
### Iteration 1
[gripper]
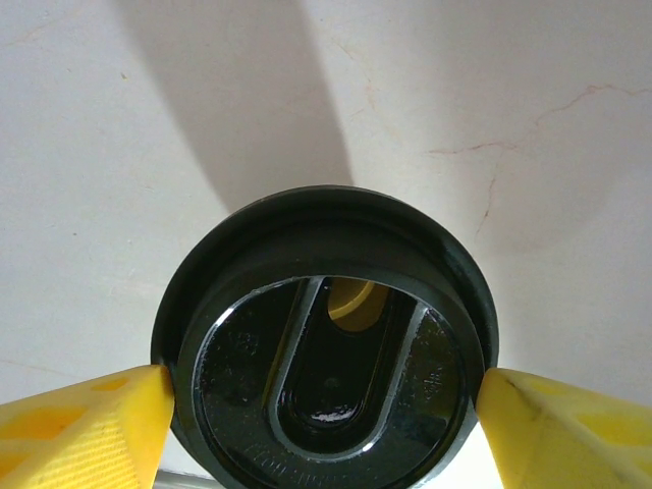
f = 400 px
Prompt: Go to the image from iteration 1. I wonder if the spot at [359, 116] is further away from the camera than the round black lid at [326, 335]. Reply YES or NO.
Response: YES

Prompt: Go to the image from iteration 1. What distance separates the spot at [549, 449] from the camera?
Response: 0.068 m


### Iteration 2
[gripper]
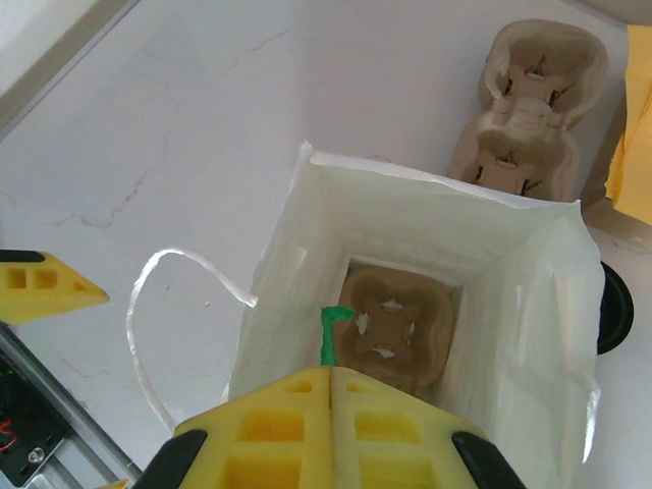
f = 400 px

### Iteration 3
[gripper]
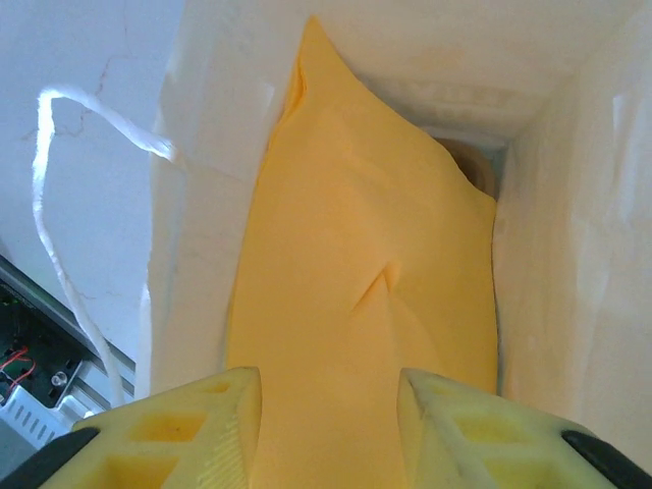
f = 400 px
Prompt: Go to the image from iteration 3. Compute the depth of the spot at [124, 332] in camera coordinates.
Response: 0.386 m

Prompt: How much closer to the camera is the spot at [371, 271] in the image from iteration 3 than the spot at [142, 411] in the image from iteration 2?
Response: 0.245 m

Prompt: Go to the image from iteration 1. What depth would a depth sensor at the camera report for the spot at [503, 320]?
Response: 0.220 m

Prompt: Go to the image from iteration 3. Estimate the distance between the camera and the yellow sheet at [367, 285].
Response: 0.161 m

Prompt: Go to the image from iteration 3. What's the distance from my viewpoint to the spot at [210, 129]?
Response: 0.111 m

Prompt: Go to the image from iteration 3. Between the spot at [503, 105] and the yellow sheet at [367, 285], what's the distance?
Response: 0.126 m

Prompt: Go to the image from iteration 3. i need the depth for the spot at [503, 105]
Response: 0.207 m

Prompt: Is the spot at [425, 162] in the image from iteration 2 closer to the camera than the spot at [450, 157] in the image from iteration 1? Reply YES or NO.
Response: NO

